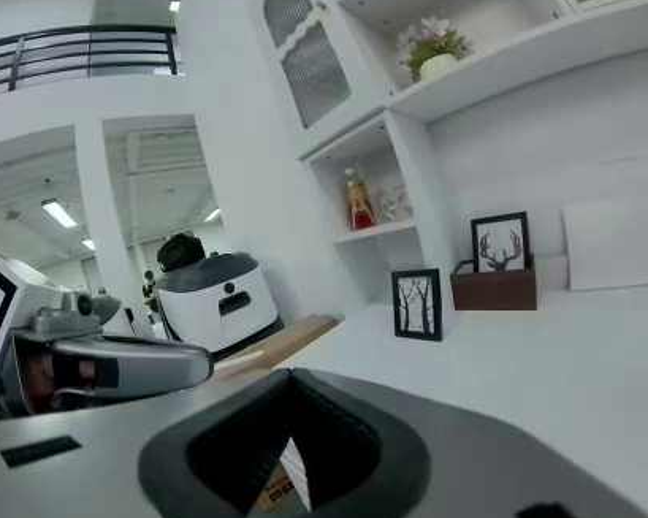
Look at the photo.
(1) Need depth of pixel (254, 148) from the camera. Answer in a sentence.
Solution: I'd say 122.5 cm.
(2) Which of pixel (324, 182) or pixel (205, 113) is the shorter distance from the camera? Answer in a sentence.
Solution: Pixel (324, 182) is closer to the camera.
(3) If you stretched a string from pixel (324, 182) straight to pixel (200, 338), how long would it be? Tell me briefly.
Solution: About 85.3 cm, straight-line.
